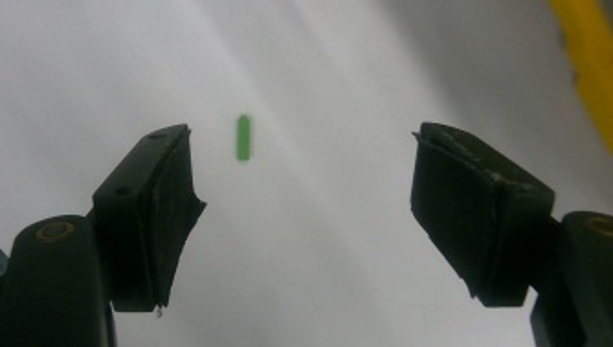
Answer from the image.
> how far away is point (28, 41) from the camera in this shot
0.206 m.
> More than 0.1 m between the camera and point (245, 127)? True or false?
True.
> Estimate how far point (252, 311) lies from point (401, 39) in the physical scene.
0.188 m.
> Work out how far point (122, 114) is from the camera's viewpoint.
0.219 m.
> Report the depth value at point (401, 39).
0.231 m.
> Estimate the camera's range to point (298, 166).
0.238 m.
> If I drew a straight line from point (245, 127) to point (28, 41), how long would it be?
0.129 m.
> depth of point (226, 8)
0.215 m.
